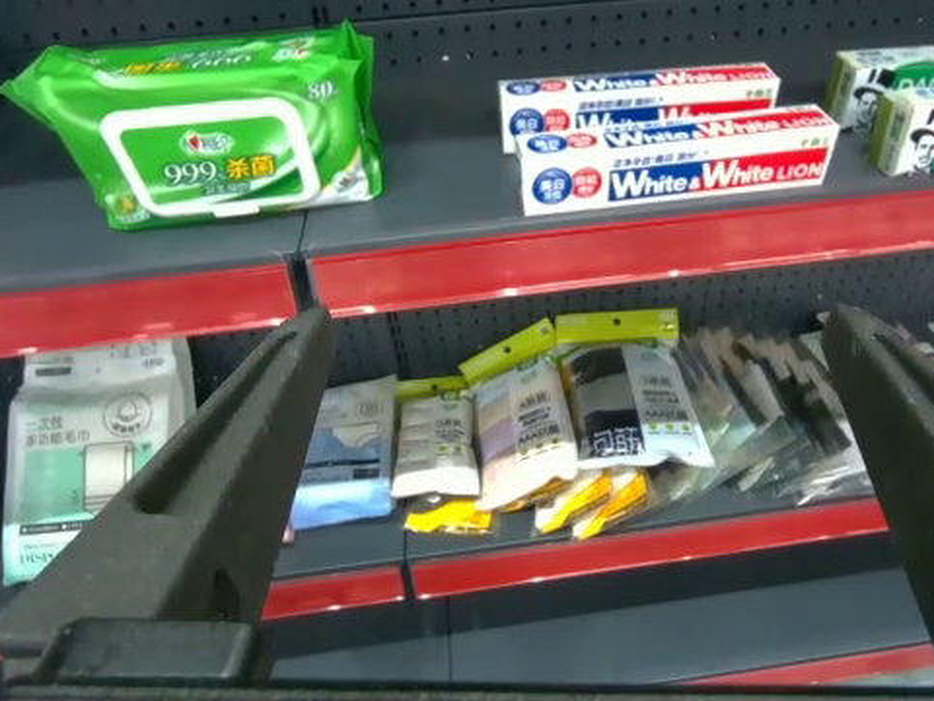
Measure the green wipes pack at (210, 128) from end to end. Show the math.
Actual span ≈ 18.5 cm
Endpoints: (61, 141), (369, 116)
Span in pixels = √((369 - 61)² + (141 - 116)²) = 309 px
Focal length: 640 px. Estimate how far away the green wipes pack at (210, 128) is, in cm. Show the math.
Distance = focal length · actual span / span in pixels = 640 · 18.5 / 309 = 38.3 cm
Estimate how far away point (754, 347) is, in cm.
83.3
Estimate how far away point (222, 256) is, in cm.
41.9
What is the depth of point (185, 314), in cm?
42.0
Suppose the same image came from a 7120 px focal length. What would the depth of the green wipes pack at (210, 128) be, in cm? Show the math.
Distance = focal length · actual span / span in pixels = 7120 · 18.5 / 309 = 426.3 cm
